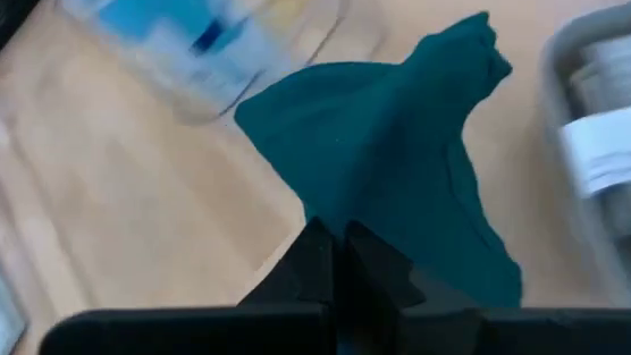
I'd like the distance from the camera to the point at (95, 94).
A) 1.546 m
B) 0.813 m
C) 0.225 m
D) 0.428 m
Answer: D
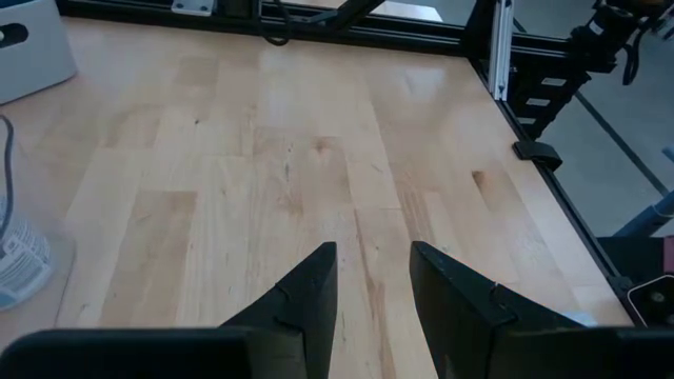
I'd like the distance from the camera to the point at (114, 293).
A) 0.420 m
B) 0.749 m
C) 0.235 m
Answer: C
